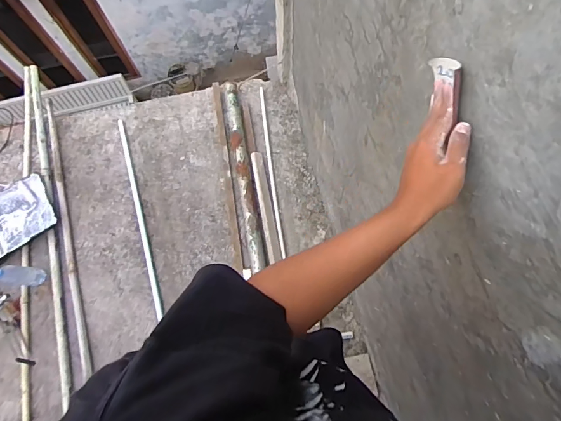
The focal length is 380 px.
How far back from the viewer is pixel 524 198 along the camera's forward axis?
389 mm

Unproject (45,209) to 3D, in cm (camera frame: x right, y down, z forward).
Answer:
(-100.2, -1.1, 163.6)

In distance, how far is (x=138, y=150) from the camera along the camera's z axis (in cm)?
177.2

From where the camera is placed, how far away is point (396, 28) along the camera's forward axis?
555 millimetres

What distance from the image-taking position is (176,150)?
69.69 inches

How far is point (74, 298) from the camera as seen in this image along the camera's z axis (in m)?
1.589

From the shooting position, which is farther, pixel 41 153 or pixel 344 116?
pixel 41 153

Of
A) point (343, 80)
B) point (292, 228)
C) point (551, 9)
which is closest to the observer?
point (551, 9)

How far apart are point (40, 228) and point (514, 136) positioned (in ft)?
5.770

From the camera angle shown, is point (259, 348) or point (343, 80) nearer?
point (259, 348)

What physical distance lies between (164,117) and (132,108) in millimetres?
160

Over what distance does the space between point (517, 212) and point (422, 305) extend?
0.410 metres

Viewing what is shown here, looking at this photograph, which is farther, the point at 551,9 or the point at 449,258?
the point at 449,258

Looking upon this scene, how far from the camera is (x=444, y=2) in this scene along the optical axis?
1.383 feet

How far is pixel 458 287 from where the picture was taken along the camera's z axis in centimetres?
59.6

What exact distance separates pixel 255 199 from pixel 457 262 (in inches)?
44.92

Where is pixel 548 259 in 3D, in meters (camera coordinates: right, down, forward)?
(0.266, 0.047, 0.380)

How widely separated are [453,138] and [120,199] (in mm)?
1597

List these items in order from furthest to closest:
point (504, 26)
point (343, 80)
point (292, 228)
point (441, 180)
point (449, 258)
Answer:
point (292, 228) → point (343, 80) → point (449, 258) → point (441, 180) → point (504, 26)

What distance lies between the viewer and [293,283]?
423mm

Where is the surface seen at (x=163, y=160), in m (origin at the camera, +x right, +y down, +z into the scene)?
(-0.547, -0.238, 1.760)

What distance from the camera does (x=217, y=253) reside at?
1.638 m

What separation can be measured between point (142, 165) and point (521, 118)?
1.657 metres
